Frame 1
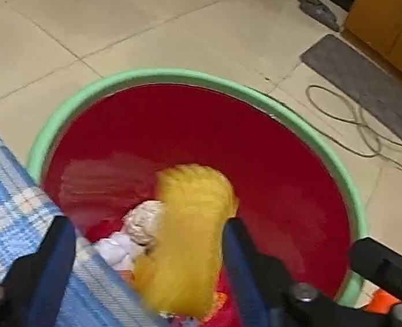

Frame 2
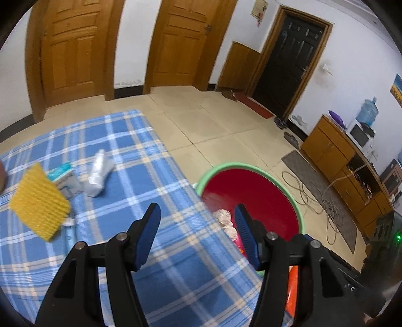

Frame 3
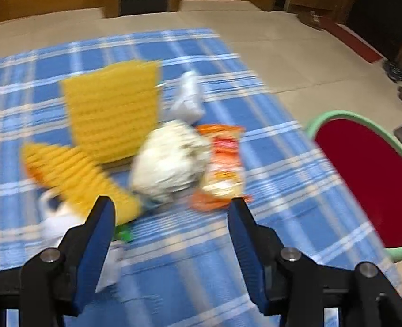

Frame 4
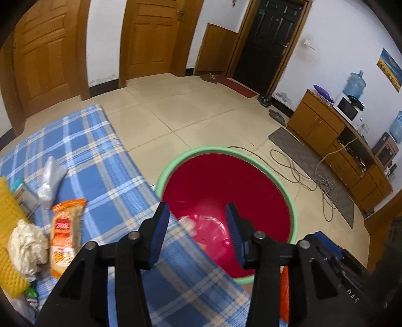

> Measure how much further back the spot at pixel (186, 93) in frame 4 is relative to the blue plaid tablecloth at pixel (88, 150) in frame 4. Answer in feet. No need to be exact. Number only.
5
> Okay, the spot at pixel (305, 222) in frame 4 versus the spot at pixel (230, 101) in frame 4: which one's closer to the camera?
spot at pixel (305, 222) in frame 4
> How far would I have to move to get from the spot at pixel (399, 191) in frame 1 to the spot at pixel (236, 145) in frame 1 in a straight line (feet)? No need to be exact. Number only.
3
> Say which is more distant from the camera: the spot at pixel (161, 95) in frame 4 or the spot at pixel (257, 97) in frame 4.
spot at pixel (257, 97) in frame 4
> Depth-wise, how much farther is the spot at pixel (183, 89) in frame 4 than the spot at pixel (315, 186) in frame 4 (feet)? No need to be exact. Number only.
2
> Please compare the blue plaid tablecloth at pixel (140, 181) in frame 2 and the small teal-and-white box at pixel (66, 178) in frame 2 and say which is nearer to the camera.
small teal-and-white box
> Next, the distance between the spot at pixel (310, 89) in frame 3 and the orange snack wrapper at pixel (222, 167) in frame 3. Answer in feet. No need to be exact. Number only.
4
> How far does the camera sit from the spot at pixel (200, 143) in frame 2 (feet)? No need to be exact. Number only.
4
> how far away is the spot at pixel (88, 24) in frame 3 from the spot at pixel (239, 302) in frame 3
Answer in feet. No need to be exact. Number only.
6
